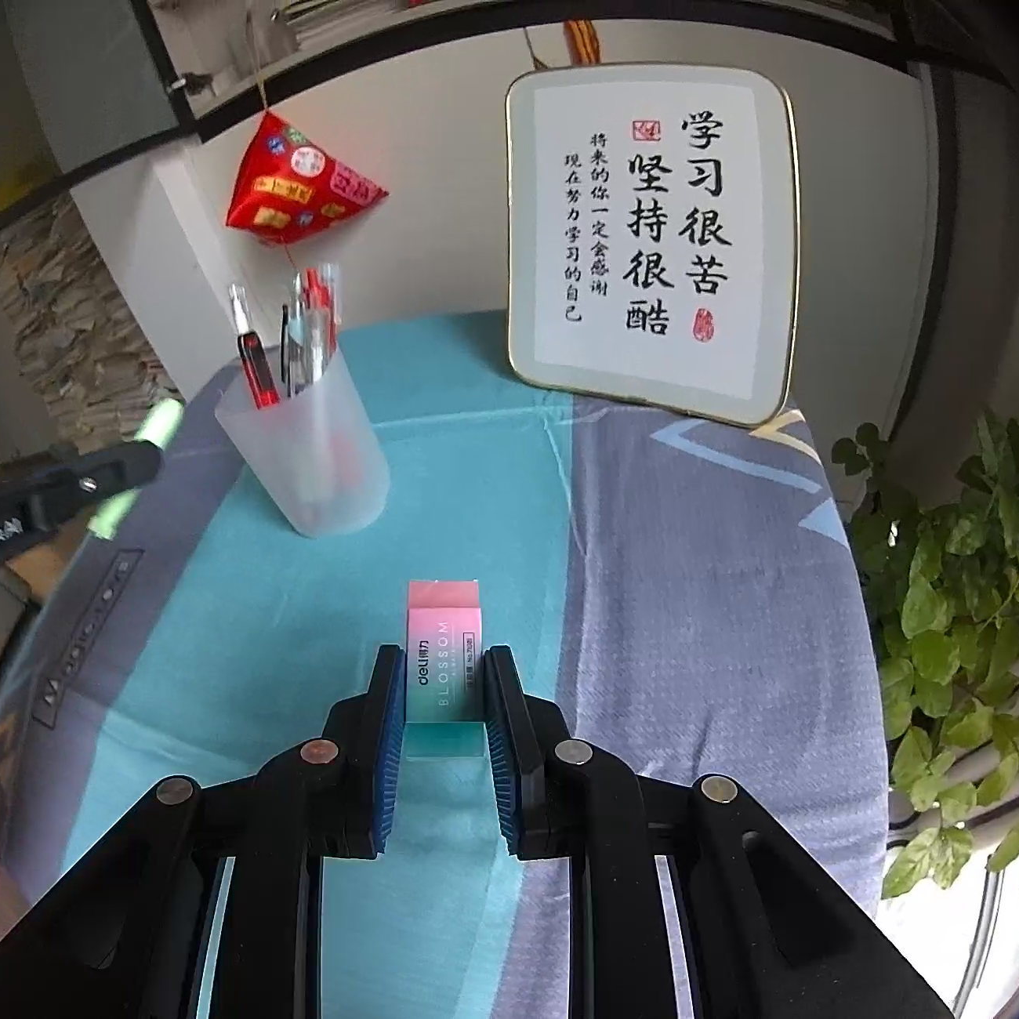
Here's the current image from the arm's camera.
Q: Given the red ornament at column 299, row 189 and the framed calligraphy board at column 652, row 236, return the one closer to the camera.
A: the framed calligraphy board
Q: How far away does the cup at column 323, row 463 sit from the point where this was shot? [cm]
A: 24 cm
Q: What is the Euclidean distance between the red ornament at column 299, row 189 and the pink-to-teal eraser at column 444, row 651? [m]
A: 0.58 m
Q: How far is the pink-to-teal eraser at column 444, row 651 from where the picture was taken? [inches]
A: 5 in
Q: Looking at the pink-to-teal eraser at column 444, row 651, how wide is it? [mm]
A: 19 mm
